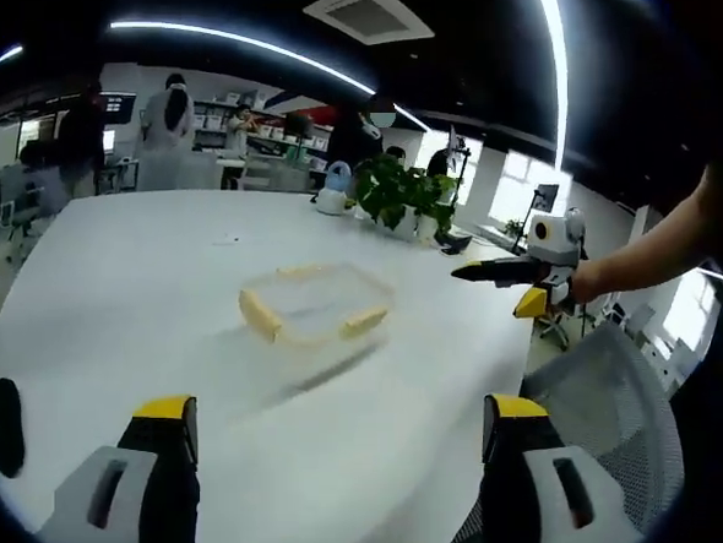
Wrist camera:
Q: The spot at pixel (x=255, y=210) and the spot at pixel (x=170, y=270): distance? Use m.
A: 0.49 metres
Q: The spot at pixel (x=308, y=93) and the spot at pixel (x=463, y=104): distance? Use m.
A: 3.14 metres
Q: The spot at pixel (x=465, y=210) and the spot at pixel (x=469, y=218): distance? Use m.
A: 0.23 metres
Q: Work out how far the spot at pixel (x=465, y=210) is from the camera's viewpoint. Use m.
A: 5.38 metres
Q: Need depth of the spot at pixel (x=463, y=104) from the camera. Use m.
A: 4.01 metres
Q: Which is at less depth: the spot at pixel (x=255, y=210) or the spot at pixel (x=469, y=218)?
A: the spot at pixel (x=255, y=210)
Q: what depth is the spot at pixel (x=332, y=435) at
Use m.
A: 0.19 metres
